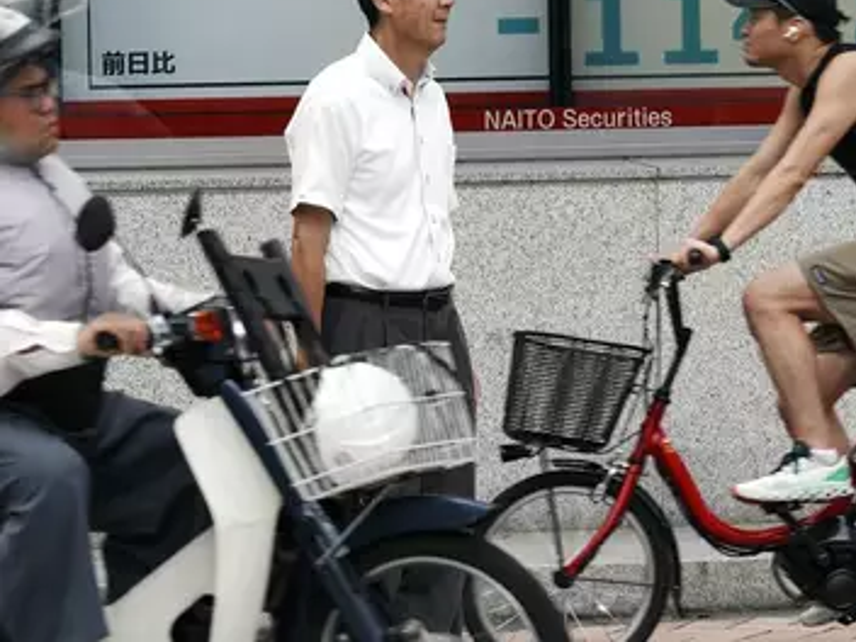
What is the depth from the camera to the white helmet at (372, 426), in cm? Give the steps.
Edges: (357, 361), (357, 487)
Actual size across the line of sight ~ 25.1 cm
Size in pixels = 487 - 361 = 126 px
Focal length ~ 5980 px
Distance from the camera = focal length * actual size / size in pixels = 5980 * 25.1 / 126 = 1191.3 cm
